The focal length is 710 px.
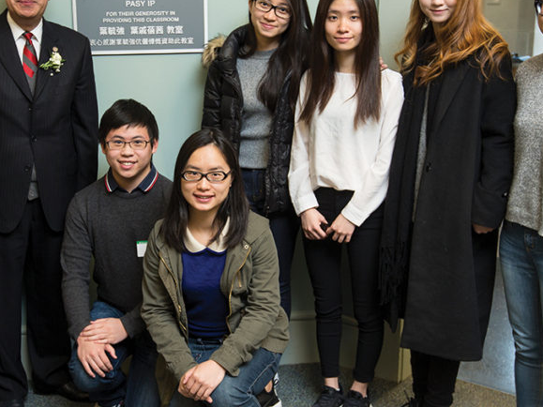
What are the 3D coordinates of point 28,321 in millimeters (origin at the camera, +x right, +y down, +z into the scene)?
(-953, 463, 2734)

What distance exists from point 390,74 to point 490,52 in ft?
1.12

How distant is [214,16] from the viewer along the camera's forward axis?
283cm

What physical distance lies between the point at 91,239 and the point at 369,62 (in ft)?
3.65

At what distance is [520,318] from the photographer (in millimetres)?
2233

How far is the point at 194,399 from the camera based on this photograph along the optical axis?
7.24 ft

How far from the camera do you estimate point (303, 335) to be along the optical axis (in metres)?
3.11

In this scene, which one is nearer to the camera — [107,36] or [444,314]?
[444,314]

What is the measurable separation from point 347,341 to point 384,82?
1.20 metres

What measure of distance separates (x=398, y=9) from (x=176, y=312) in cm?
139

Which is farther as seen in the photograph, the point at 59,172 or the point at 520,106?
the point at 59,172

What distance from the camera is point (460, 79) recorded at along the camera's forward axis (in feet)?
7.12

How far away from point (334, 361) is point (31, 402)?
1.19 m

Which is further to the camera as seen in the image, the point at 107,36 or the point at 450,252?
the point at 107,36

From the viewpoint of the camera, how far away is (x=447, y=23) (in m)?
2.21

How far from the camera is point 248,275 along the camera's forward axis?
2.22m

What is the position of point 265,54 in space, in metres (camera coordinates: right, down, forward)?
(-0.02, -0.53, 2.55)

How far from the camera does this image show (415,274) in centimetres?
229

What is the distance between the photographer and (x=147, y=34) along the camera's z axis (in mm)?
2780

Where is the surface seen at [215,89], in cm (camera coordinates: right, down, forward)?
(-20, -41, 257)

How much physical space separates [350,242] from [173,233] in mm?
631
